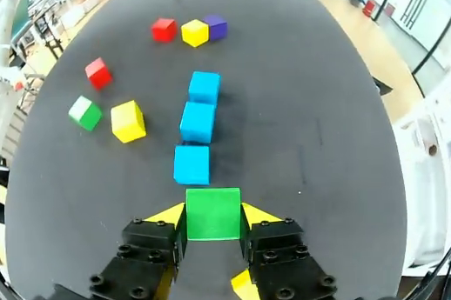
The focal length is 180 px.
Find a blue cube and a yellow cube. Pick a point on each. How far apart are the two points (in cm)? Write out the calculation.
Blue cube: pixel (191, 166), depth ≈ 15.5 cm
Yellow cube: pixel (128, 121), depth ≈ 17.0 cm
Difference across the image ≈ 8.0 cm
Depth difference = 17.0 − 15.5 = 1.5 cm
Distance = √(difference across the image² + depth difference²) = √(8.0² + 1.5²) = 8.1 cm
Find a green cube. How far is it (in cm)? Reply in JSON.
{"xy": [212, 210], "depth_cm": 9.6}
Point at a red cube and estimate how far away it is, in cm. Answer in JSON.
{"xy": [164, 28], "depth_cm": 24.1}
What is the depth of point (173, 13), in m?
0.311
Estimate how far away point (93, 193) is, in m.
0.166
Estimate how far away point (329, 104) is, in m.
0.226
